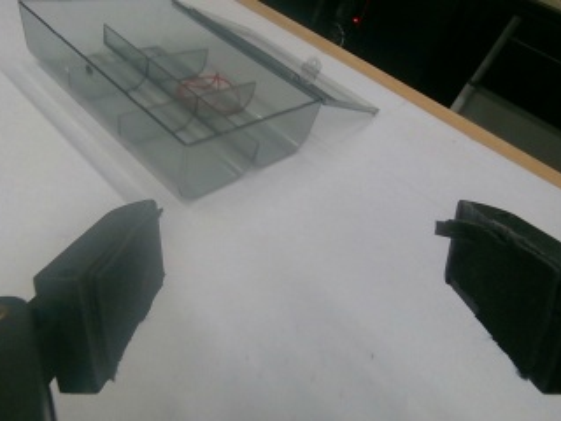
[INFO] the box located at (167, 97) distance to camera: 11.2 inches
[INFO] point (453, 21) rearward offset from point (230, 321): 48.1 inches
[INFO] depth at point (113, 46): 12.0 inches
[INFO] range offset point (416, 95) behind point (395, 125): 5.0 inches
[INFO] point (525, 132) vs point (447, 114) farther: Point (525, 132)
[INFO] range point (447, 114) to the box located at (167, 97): 13.7 inches
